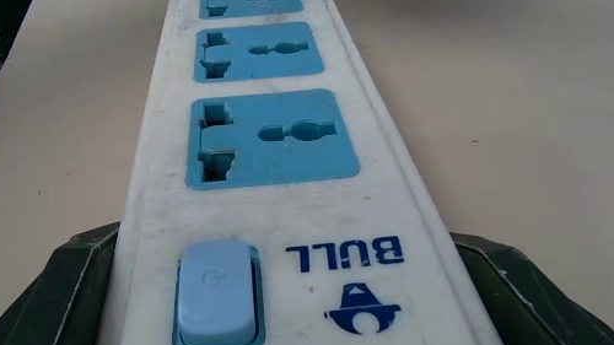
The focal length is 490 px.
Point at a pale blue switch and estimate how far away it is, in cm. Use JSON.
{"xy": [216, 308], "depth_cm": 6.5}
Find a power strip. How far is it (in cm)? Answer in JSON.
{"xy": [294, 306], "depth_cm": 6.8}
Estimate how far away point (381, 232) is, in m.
0.07
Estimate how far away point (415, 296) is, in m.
0.07
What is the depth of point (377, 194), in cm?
8.2
